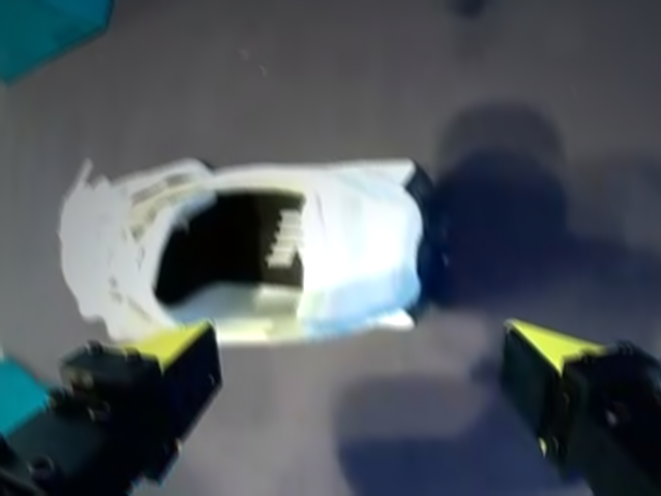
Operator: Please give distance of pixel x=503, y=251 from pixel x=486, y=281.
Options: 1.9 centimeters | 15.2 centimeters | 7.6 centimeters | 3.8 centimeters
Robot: 1.9 centimeters
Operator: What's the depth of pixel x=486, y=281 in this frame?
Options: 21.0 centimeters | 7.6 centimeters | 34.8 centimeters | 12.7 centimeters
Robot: 21.0 centimeters
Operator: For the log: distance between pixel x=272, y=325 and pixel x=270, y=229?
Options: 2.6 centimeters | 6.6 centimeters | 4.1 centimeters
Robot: 6.6 centimeters
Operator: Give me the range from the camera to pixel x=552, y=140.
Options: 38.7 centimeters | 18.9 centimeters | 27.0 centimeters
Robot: 18.9 centimeters
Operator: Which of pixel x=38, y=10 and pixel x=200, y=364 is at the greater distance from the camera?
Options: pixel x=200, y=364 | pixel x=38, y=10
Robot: pixel x=38, y=10
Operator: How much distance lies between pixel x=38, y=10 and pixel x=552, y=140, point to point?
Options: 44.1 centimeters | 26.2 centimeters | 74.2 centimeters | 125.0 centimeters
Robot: 44.1 centimeters
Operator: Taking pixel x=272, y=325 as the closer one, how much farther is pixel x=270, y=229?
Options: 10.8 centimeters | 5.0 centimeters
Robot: 5.0 centimeters
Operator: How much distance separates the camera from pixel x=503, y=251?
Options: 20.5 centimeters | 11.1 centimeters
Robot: 20.5 centimeters
